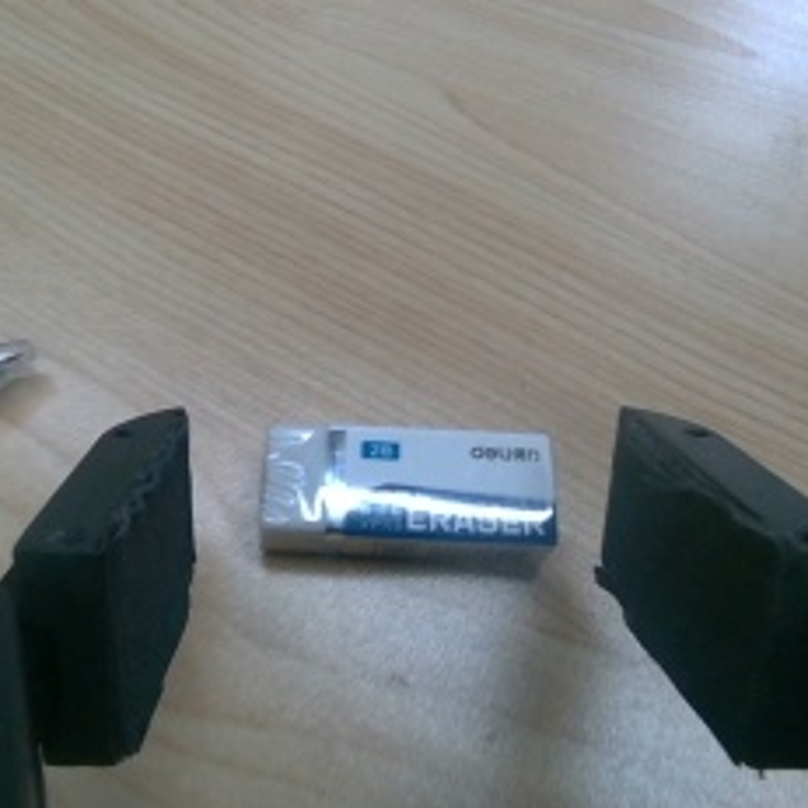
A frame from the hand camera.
Prompt: I'm about to grab the eraser near column 379, row 491. How wide is it? Reply in plain English.
Response: Measured across, the eraser near column 379, row 491 comes to 1.9cm.

Prompt: Roughly how long would you say the eraser near column 379, row 491 is? Reply in plain English.
Response: Along its longest axis, the eraser near column 379, row 491 measures 4.3cm.

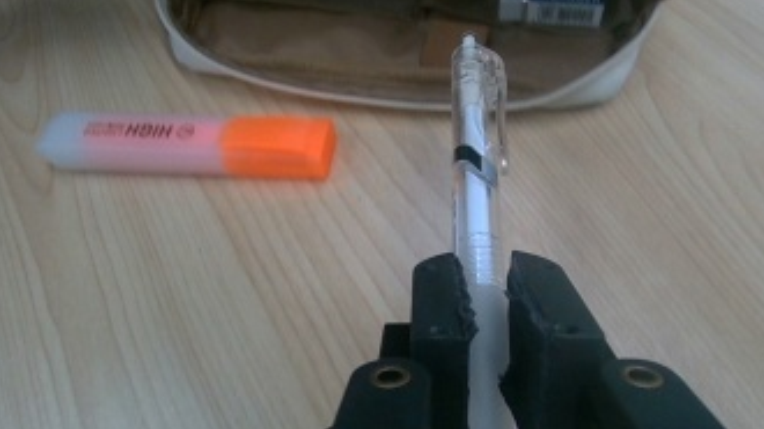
Prompt: I'm about to grab the highlighter near column 244, row 144. How wide is it? Reply in plain English.
Response: Measured across, the highlighter near column 244, row 144 comes to 2.2cm.

Prompt: Roughly how long would you say the highlighter near column 244, row 144 is? Reply in plain English.
Response: Along its longest axis, the highlighter near column 244, row 144 measures 12.0cm.

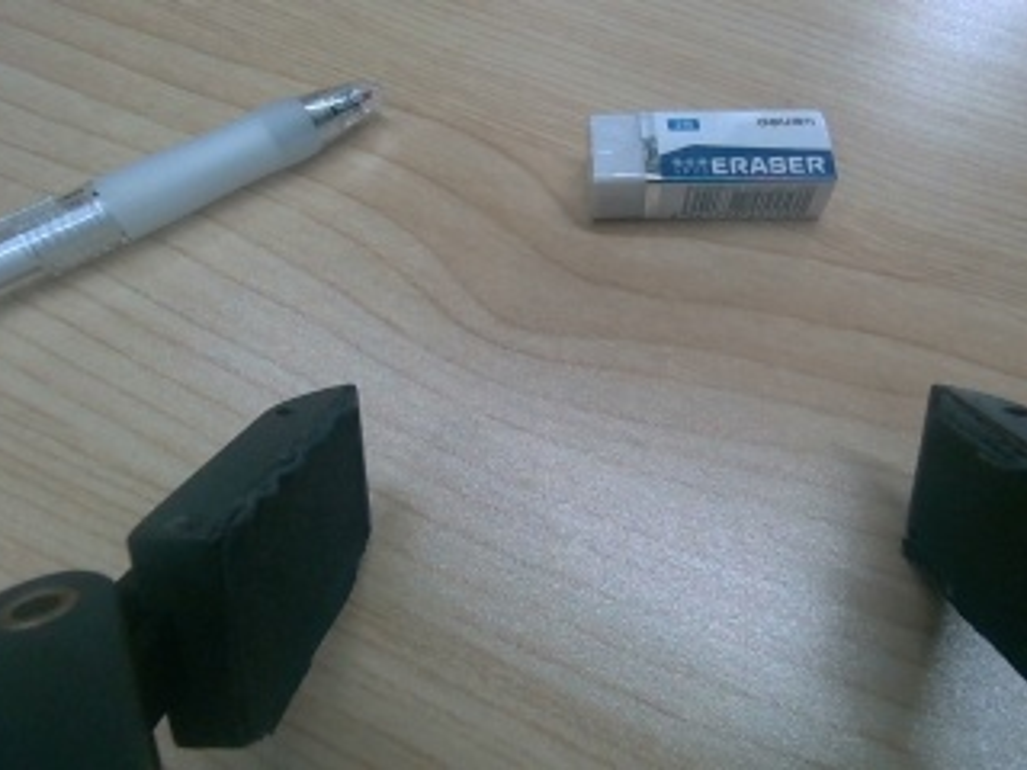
Prompt: I'm about to grab the white eraser near column 681, row 165. How wide is it? Reply in plain English.
Response: Measured across, the white eraser near column 681, row 165 comes to 1.8cm.

Prompt: Roughly how long would you say the white eraser near column 681, row 165 is? Reply in plain English.
Response: Along its longest axis, the white eraser near column 681, row 165 measures 4.3cm.

